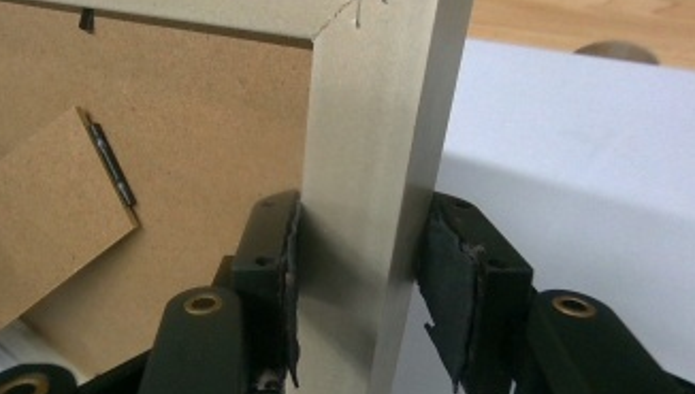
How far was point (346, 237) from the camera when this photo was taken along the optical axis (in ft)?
0.301

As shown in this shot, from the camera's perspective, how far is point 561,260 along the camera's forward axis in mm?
211

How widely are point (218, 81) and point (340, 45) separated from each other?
0.133 feet

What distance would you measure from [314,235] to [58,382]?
2.07 inches

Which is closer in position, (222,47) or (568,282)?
(222,47)

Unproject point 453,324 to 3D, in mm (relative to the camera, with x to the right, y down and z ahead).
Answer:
(19, 23, 85)

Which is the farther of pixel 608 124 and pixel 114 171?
pixel 608 124

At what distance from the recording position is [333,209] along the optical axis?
9.2cm

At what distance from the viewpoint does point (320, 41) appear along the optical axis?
0.281 ft

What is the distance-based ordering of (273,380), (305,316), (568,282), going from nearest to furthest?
(273,380) < (305,316) < (568,282)

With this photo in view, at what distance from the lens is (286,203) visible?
98 millimetres

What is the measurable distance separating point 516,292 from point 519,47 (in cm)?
25.6

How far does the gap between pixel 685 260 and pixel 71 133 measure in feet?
0.803

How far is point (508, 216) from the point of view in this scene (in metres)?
0.230

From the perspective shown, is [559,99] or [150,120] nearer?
[150,120]

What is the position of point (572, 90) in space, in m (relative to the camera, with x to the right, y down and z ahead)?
(0.124, -0.059, 0.267)

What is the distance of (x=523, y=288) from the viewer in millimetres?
76

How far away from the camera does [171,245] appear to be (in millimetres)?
148

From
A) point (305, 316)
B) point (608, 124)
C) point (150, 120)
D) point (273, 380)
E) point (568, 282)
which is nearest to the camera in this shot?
point (273, 380)

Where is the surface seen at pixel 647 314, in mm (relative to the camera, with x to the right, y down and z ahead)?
(119, 47, 192)

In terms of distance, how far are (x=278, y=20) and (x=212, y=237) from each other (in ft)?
0.227

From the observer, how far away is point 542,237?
0.220 m

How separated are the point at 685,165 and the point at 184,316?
0.244 m
